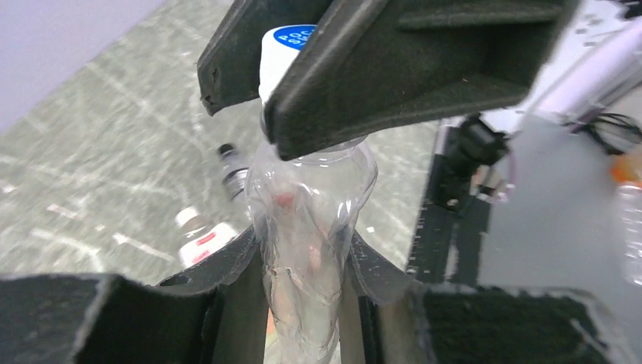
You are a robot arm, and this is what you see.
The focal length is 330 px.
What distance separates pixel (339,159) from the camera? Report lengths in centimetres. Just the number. 9.9
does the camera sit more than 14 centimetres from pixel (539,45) No.
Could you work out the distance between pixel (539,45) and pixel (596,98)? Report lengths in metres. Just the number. 0.828
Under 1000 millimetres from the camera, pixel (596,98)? Yes.
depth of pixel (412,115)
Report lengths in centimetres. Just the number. 7.7
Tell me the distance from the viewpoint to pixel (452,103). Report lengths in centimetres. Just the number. 8.2
